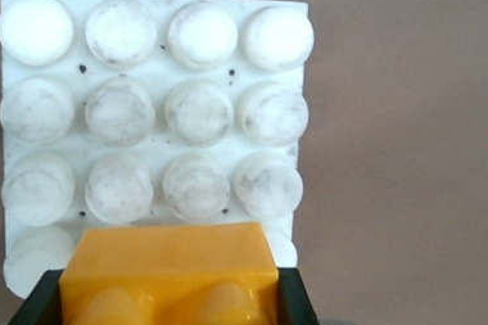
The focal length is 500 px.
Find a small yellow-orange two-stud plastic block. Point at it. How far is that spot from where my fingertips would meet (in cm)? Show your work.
Where the fingertips would meet: at (173, 290), depth ≈ 16.4 cm
Small yellow-orange two-stud plastic block: at (158, 301), depth ≈ 13.8 cm
Ahead = object depth - fingertip depth = 13.8 - 16.4 = -2.6 cm
Right of the fingertips ≈ -0.2 cm
Down from the fingertips ≈ -0.7 cm
Total distance = √(ahead² + right² + down²) = √((-2.6)² + (-0.2)² + (-0.7)²) = 2.7 cm
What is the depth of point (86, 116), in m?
0.195
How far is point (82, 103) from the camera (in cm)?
20.1
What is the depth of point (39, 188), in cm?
19.0
